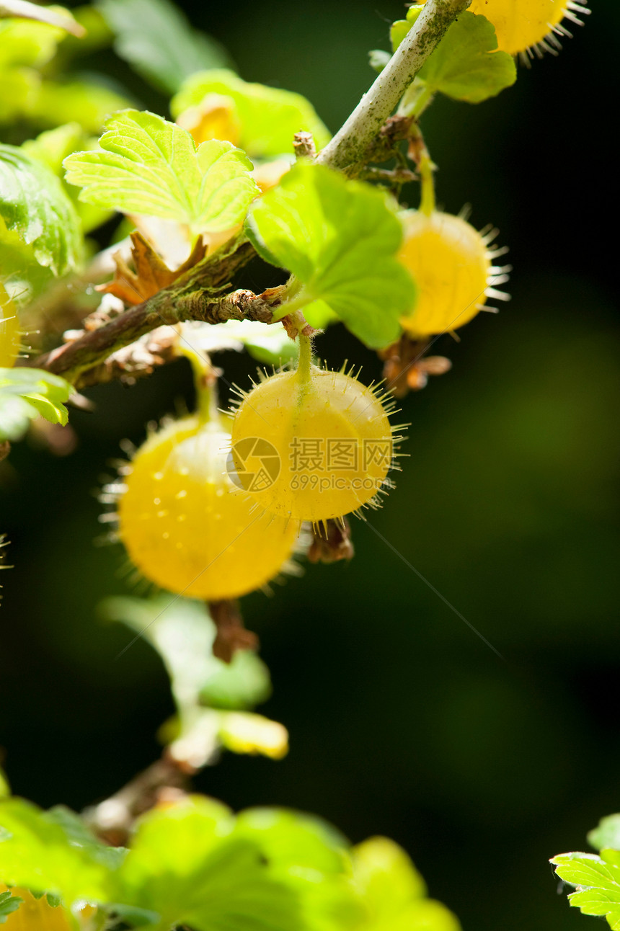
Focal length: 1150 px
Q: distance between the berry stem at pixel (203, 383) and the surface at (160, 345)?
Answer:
12 mm
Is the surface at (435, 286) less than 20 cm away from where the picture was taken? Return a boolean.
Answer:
true
